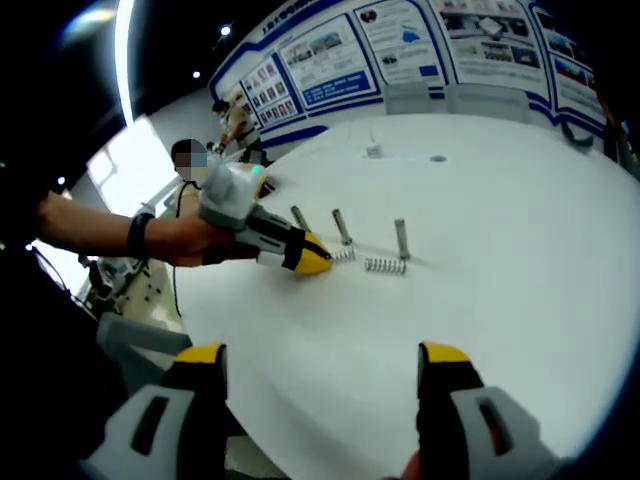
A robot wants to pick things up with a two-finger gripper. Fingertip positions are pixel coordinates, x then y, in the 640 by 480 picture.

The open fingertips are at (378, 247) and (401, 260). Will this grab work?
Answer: No

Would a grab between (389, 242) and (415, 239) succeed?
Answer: Yes

